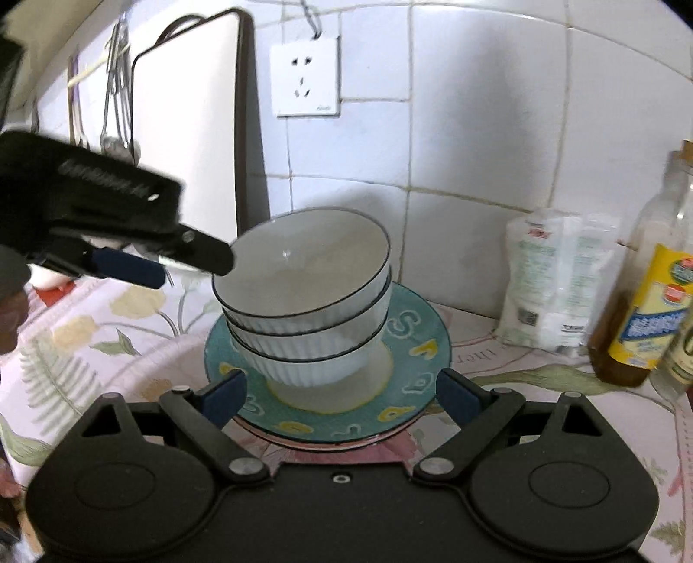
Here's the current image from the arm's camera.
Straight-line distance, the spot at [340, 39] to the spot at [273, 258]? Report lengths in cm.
26 centimetres
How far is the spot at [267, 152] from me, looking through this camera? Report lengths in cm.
38 centimetres
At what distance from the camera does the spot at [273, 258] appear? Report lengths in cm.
23 centimetres
